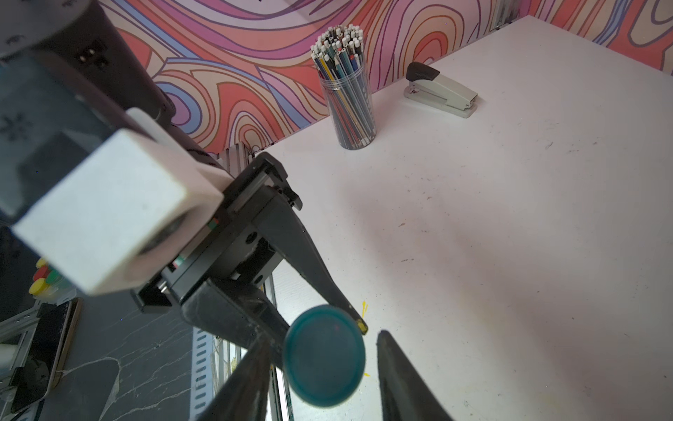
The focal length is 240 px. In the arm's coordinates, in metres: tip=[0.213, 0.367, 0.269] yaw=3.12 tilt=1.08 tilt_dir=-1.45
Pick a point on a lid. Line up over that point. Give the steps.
Lid: at (324, 359)
Going straight down, the gripper lands at: (326, 344)
Gap right in the image ~ -0.001 m
Gap up in the image ~ -0.004 m
Image right, in the arm's axes = (cos(yaw), sin(yaw)) = (cos(3.12), sin(3.12)) = (-1.000, 0.022)
Image up, in the arm's axes = (-sin(yaw), cos(yaw)) = (-0.022, -1.000)
Move = gap right * image right + gap up * image up = -0.001 * (-1.000, 0.022) + (-0.004) * (-0.022, -1.000) = (0.001, 0.004) m
Target = tip + move = (0.213, 0.367) + (0.001, 0.004) = (0.214, 0.371) m
Distance to move = sqrt(0.001**2 + 0.004**2) = 0.004 m
Lined up already (within 0.02 m)? 0.004 < 0.02, so yes
